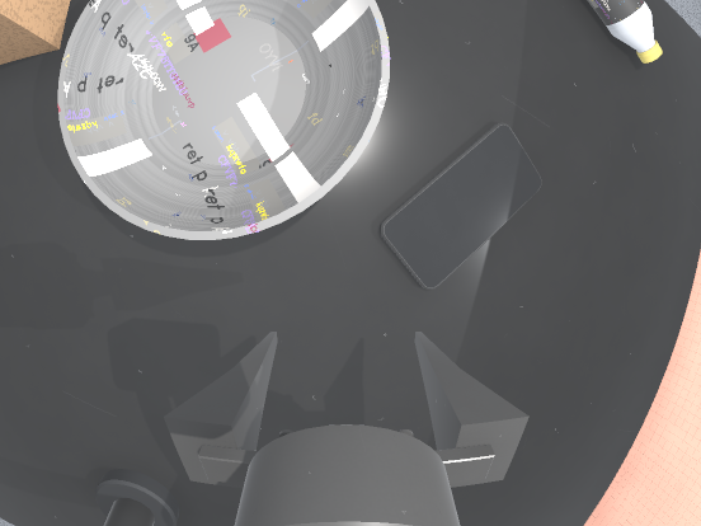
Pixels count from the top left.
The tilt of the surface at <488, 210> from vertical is 90°.
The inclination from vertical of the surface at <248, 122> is 90°.
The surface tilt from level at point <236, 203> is 56°.
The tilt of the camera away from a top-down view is 15°.
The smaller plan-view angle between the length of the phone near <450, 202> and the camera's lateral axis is 40°.
